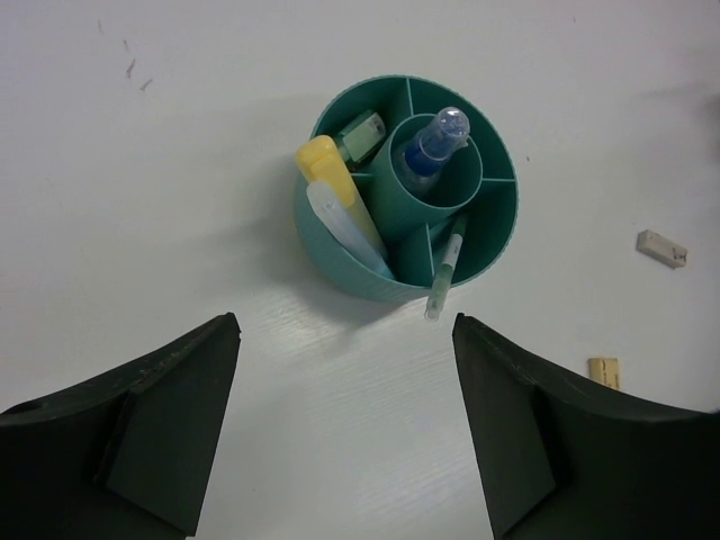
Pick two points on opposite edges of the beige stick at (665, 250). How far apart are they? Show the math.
Physical size: about 6.0 cm
Edges: (636, 236), (685, 261)
Size in pixels = sqrt((685 - 636)^2 + (261 - 236)^2) = 55 px
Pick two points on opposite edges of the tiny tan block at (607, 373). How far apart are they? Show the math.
Physical size: about 2.8 cm
Edges: (588, 373), (620, 373)
Size in pixels = 620 - 588 = 32 px
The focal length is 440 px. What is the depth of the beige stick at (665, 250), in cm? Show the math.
Depth = focal length * physical size / size in pixels = 440 * 6.0 / 55 = 48.0 cm
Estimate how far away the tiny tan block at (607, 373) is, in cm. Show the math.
Depth = focal length * physical size / size in pixels = 440 * 2.8 / 32 = 38.5 cm
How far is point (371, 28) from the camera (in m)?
0.417
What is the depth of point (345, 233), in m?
0.255
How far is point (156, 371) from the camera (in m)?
0.095
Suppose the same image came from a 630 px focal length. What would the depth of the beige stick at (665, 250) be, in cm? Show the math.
Depth = focal length * physical size / size in pixels = 630 * 6.0 / 55 = 68.7 cm
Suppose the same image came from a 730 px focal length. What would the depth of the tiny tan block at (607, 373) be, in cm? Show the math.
Depth = focal length * physical size / size in pixels = 730 * 2.8 / 32 = 63.9 cm
